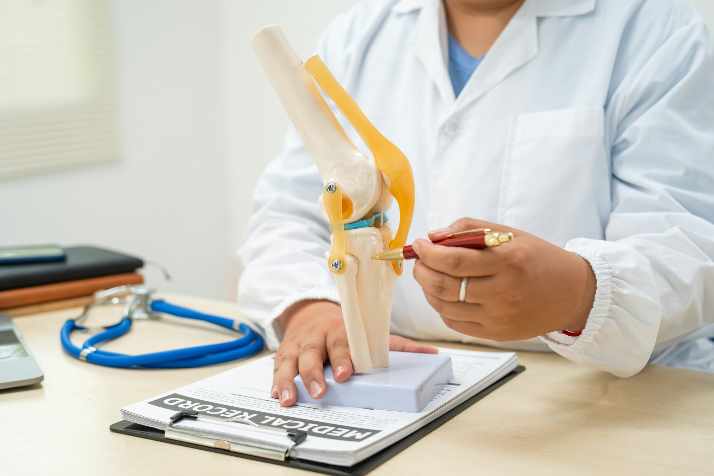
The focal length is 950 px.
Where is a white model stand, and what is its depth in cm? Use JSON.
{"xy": [387, 384], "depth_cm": 83.8}
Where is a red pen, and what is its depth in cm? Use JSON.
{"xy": [453, 241], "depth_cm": 78.3}
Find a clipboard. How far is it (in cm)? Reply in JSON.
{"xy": [315, 465], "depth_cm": 75.8}
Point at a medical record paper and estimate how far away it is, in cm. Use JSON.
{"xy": [312, 419], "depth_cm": 81.8}
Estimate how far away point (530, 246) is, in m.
0.800
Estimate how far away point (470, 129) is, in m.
1.122
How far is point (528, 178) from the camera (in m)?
1.090
